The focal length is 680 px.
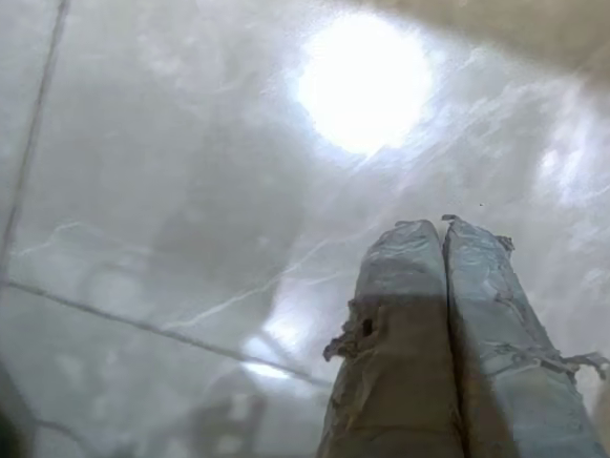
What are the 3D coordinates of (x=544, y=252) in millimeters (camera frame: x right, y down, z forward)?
(225, 22, 613)

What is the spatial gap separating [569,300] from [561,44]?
0.770 ft

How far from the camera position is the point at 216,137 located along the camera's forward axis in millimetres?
639

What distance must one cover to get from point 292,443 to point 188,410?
0.108m

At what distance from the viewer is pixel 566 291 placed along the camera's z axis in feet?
2.011

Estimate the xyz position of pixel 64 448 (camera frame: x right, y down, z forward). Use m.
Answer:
(-0.239, 0.220, 0.690)

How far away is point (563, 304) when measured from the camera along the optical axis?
614 mm

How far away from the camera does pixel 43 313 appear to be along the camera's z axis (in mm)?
676

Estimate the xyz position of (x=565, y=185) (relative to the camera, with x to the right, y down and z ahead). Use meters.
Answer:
(0.241, -0.041, 0.606)

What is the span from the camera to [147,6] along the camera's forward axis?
63.7cm

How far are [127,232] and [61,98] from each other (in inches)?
5.26

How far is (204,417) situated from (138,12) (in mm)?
382

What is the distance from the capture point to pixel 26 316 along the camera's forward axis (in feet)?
2.227

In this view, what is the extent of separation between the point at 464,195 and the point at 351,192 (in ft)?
0.344

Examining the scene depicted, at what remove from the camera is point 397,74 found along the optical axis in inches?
24.27

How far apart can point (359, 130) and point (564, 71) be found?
0.632 ft

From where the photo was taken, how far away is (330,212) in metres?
0.633

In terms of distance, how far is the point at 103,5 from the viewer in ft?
2.103
